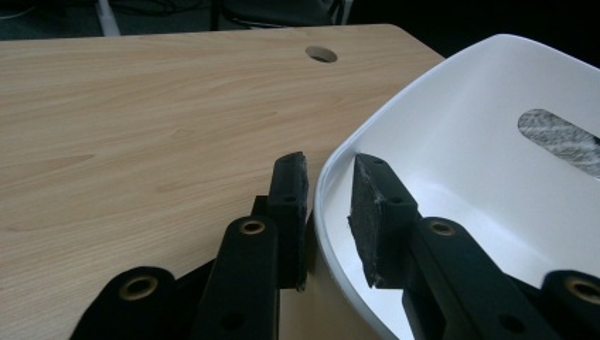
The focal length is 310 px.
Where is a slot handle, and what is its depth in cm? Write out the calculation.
Pixel: (559, 139)
Edge pixels: (556, 154), (572, 125)
Size in the image = sqrt((572 - 556)^2 + (154 - 125)^2) = 33 px
True size: about 2.2 cm
Distance from the camera = focal length * true size / size in the image = 310 * 2.2 / 33 = 20.7 cm
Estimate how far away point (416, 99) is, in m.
0.183
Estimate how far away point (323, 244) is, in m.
0.085
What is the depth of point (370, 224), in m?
0.085
